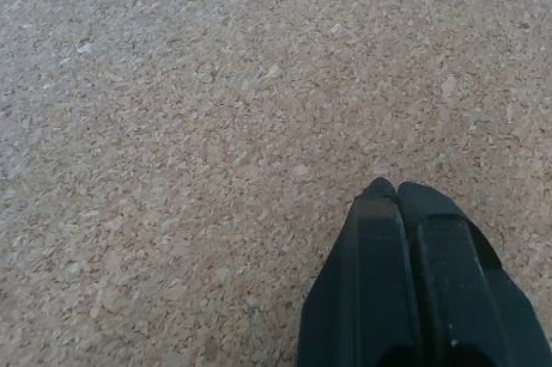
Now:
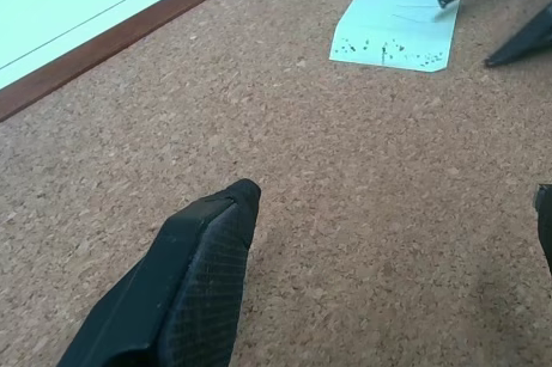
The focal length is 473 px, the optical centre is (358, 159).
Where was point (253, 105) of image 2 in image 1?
[13, 123]
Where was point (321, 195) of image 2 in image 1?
[111, 246]
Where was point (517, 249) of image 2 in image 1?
hidden
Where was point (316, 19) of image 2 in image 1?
out of view
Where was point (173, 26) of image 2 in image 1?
out of view
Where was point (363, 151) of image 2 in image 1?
[173, 163]
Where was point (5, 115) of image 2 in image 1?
out of view
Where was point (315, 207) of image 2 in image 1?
[102, 267]
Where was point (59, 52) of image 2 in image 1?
out of view
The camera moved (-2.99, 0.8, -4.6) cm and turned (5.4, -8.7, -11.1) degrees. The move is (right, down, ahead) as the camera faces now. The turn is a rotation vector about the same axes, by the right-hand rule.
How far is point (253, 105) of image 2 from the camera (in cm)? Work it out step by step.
In image 1: (13, 123)
Lens distortion: too large to triangulate
Depth by eye ≈ 18.6 cm
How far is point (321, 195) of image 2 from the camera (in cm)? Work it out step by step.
In image 1: (111, 246)
Lens distortion: small
With the camera's turn undone = (111, 246) rotated by (-5.4, 8.7, 11.1) degrees = (177, 245)
Disparity in x = 177 - 321 = -144 px
Pixels from centre = 177 - 358 = -181 px
Depth = (focal length * move right - pixels from centre * move ahead) / disparity = (473 * (-2.99) - (-181) * (-4.6)) / (-144) = (-1414.27 - 832.6) / (-144) = -2246.87 / (-144) = 15.6 cm
